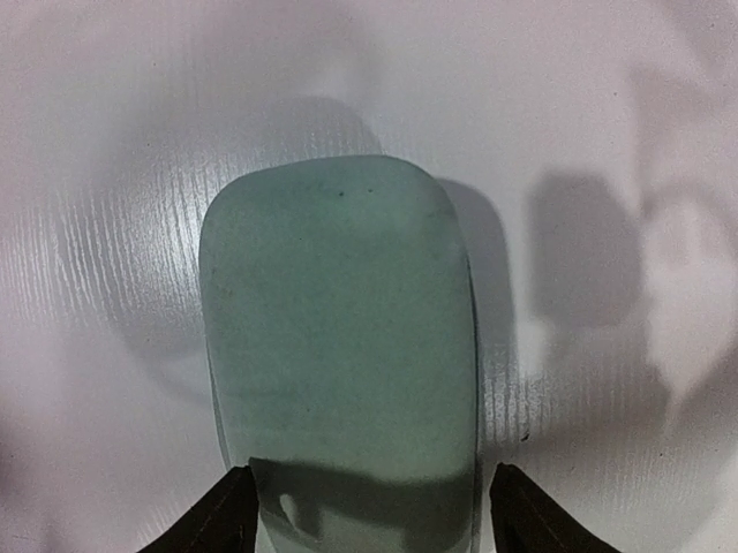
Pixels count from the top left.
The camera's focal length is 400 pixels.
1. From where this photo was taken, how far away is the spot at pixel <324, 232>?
Around 8 cm
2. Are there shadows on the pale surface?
Yes, there are several.
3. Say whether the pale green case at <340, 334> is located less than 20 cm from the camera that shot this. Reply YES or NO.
YES
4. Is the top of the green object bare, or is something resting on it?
The top of the green object is bare, apart from a few small specks and a shadow.
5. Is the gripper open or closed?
The gripper is open, with its two dark fingers apart.
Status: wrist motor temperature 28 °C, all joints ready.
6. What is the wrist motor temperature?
28 °C
